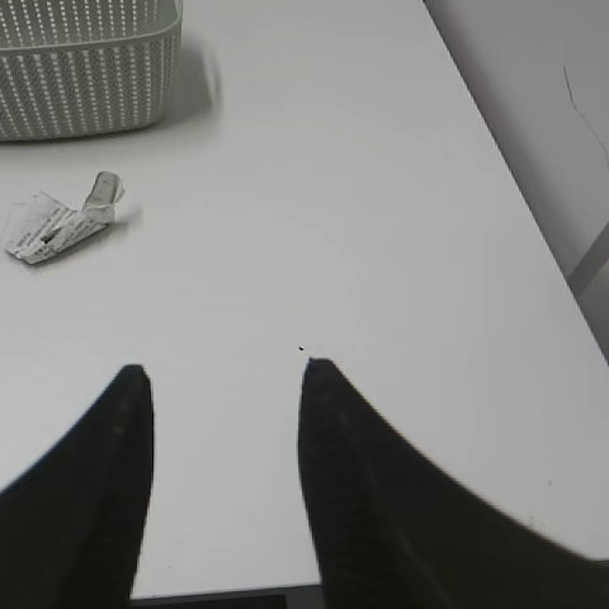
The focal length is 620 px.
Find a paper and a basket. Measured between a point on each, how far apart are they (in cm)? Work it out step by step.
Paper: at (62, 222), depth ≈ 43.0 cm
Basket: at (42, 65), depth ≈ 44.5 cm
Gap in the image plane ≈ 11.4 cm
Depth gap = 44.5 - 43.0 = 1.5 cm
Total distance = √(gap in the image plane² + depth gap²) = √(11.4² + 1.5²) = 11.5 cm
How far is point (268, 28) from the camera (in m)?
0.624
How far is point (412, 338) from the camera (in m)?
0.398
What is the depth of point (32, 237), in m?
0.433
